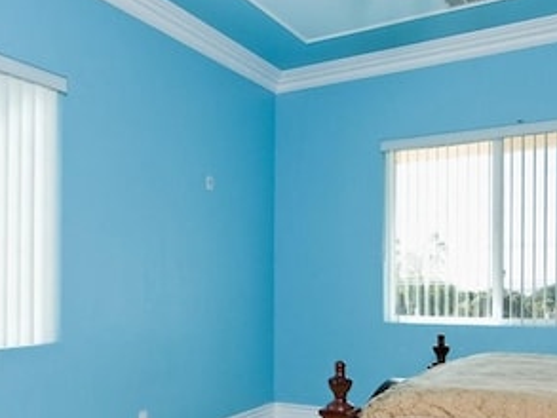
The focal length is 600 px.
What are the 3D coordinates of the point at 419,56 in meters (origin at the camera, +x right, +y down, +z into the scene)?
(1.07, -1.15, 4.77)

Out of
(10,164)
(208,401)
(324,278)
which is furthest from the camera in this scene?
(324,278)

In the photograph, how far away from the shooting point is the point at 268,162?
5.26 metres

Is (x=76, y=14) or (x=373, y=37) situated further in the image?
(x=373, y=37)

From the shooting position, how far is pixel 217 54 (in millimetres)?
4581

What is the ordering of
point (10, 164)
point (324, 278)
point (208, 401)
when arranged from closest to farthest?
point (10, 164), point (208, 401), point (324, 278)

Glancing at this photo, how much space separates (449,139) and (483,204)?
549 mm

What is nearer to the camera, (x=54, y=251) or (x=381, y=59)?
(x=54, y=251)

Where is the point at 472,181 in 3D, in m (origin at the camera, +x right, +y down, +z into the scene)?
(1.45, -0.19, 4.58)

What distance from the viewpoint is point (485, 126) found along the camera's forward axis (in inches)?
178

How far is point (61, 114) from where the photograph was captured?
3296 mm

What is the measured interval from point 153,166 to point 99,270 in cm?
82

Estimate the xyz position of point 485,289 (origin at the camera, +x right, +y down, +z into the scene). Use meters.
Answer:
(1.52, 0.61, 4.41)

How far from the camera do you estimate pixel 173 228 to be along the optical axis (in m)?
4.04

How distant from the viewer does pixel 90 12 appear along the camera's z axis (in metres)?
3.52

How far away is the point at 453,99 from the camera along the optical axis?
4.65 metres

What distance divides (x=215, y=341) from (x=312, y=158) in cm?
179

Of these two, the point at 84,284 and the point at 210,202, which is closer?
the point at 84,284

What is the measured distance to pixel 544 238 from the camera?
167 inches

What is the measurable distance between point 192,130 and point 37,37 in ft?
4.39

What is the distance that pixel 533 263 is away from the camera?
4.28 metres

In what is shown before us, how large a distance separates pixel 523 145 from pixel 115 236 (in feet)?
9.62

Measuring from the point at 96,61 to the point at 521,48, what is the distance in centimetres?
294
